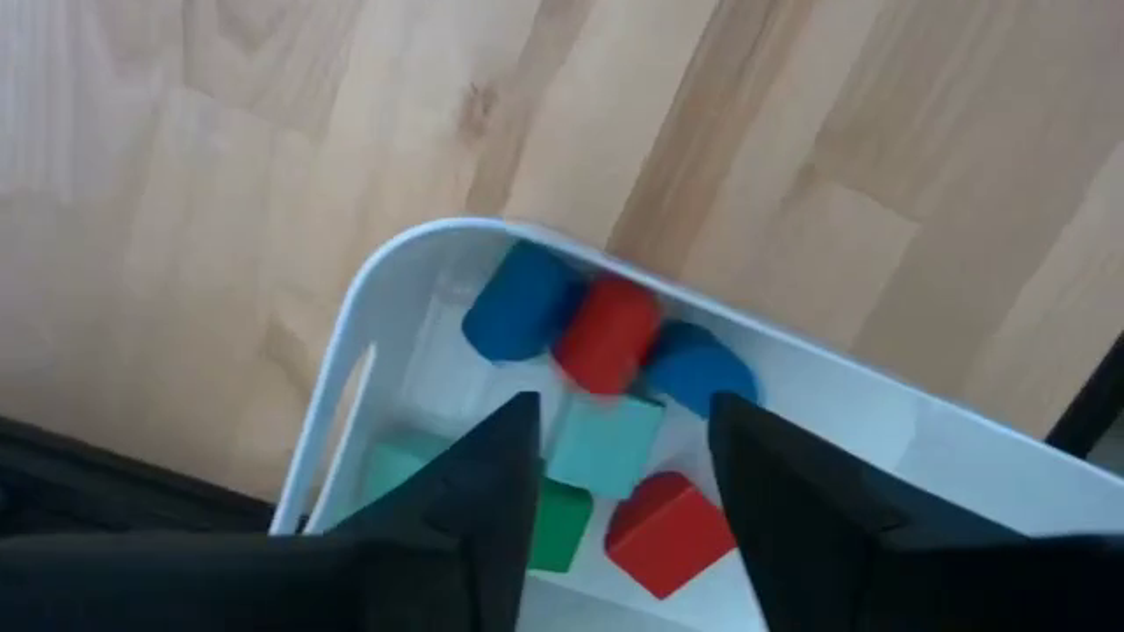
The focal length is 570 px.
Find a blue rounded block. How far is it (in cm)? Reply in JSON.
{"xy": [520, 313], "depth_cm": 16.7}
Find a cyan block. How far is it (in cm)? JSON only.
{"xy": [610, 427], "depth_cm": 18.2}
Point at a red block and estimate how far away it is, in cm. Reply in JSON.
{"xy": [670, 538], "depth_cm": 18.9}
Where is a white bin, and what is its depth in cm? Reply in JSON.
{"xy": [431, 387], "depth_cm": 19.6}
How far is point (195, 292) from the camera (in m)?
0.185
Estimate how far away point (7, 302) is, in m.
0.184
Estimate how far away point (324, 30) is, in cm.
16.4
